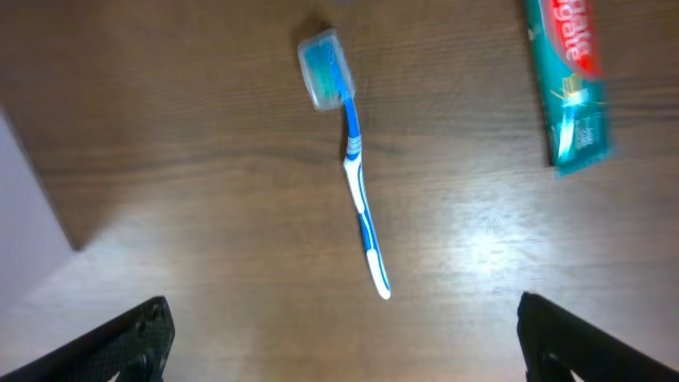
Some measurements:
(1) Rotating the image by a full turn, which half holds the toothpaste tube, left or right?
Solution: right
(2) Does the toothpaste tube come after or before the image centre in a right-to-left scan?
Solution: before
